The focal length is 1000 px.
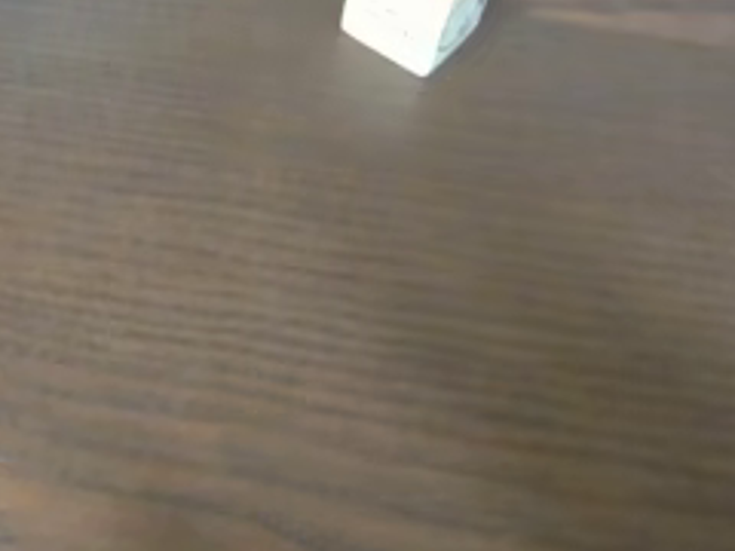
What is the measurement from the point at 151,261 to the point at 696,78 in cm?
16.8

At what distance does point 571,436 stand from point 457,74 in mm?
110

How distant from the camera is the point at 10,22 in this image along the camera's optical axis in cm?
27.0

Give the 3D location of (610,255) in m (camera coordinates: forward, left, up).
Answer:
(0.262, -0.059, 0.005)

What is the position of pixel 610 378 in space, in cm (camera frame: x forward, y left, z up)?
(24.1, -5.5, -2.4)

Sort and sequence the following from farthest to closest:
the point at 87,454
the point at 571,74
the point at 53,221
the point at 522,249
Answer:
1. the point at 571,74
2. the point at 522,249
3. the point at 53,221
4. the point at 87,454

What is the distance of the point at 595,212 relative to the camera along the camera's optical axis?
269 millimetres

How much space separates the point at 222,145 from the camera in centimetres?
25.9

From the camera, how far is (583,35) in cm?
30.6

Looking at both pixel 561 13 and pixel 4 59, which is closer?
pixel 4 59

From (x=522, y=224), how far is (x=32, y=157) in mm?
126

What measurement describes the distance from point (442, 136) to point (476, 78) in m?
0.025

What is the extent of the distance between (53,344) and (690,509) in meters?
0.144

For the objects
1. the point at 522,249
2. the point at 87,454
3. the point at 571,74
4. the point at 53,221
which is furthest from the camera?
the point at 571,74

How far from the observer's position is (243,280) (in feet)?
0.778

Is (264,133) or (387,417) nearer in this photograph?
(387,417)

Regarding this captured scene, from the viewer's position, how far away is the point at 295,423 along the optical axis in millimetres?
219

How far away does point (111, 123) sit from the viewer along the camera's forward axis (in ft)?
0.839

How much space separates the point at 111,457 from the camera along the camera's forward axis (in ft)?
0.675

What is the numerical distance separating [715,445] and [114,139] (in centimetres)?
16.1

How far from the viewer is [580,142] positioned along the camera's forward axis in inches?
11.08

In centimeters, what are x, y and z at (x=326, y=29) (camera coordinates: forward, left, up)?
(28.9, 1.3, 7.0)
